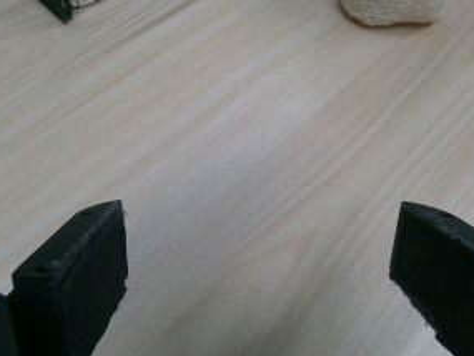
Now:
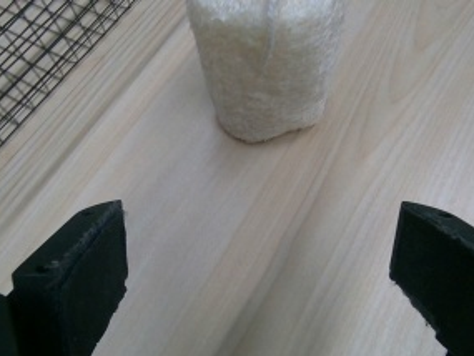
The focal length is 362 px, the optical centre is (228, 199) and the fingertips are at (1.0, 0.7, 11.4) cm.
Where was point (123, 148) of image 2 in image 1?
[244, 9]
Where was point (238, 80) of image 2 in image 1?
out of view
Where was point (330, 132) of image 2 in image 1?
[444, 34]
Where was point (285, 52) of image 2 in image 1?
out of view
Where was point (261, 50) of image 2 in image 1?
out of view
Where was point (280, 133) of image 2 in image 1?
[397, 22]
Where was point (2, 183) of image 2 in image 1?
[127, 11]
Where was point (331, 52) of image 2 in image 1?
out of view
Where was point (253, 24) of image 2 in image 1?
out of view
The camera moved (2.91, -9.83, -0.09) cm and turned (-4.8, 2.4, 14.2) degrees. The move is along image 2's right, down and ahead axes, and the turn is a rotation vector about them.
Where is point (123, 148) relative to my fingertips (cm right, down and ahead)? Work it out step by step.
In image 1: (244, 9)
Lens distortion: small
Corrected for the turn = (244, 9) rotated by (4.8, -2.4, -14.2) degrees = (176, -28)
Parallax in y = -28 − 148 = -176 px
Pixels from centre = -28 − 199 = -227 px
Depth = (focal length × move down − pixels from centre × move ahead) ÷ parallax = (362 × (-9.83) − (-227) × (-0.09)) ÷ (-176) = (-3558.46 − 20.43) ÷ (-176) = -3578.89 ÷ (-176) = 20.3 cm
Right of the camera = (x − centre x) × depth ÷ focal length = (123 − 228) × 20.3 ÷ 362 = -5.9 cm
Down from the camera = (y − centre y) × depth ÷ focal length = (148 − 199) × 20.3 ÷ 362 = -2.9 cm
Offset = (right, down, depth) − fingertips = (-5.9, -2.9, 20.3) − (1.0, 0.7, 11.4) = (-6.9, -3.6, 8.9) cm
Between the fingers? no
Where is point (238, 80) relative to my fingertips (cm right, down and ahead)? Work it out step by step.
In image 1: out of view, so can't triangulate
Depth by eye ≈ 15.1 cm
Right of the camera = (x − centre x) × depth ÷ focal length = (238 − 228) × 15.1 ÷ 362 = 0.4 cm
Down from the camera = (y − centre y) × depth ÷ focal length = (80 − 199) × 15.1 ÷ 362 = -5.0 cm
Offset = (right, down, depth) − fingertips = (0.4, -5.0, 15.1) − (1.0, 0.7, 11.4) = (-0.6, -5.7, 3.7) cm
Between the fingers? no
